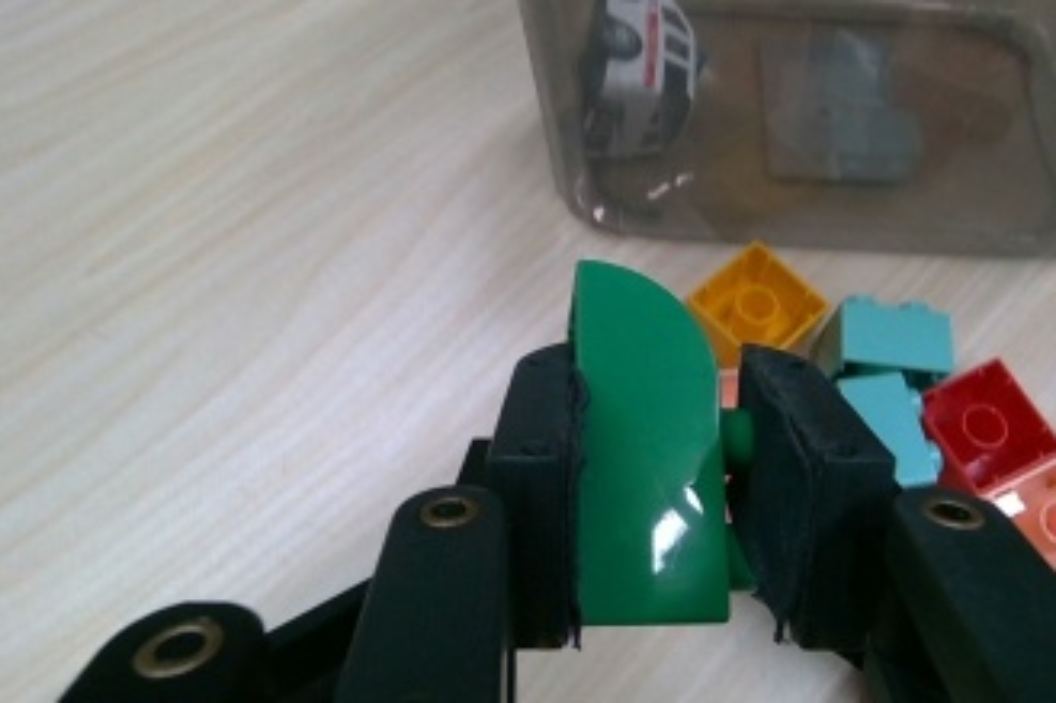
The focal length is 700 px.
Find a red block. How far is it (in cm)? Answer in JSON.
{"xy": [993, 422], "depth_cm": 20.1}
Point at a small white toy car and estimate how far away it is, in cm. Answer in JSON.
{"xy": [640, 62], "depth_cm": 22.2}
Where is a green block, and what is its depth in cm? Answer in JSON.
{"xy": [646, 451], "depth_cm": 10.0}
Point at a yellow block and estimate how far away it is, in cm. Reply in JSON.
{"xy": [755, 300], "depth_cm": 21.7}
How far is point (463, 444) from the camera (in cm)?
21.7
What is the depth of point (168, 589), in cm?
19.9
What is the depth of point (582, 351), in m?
0.111
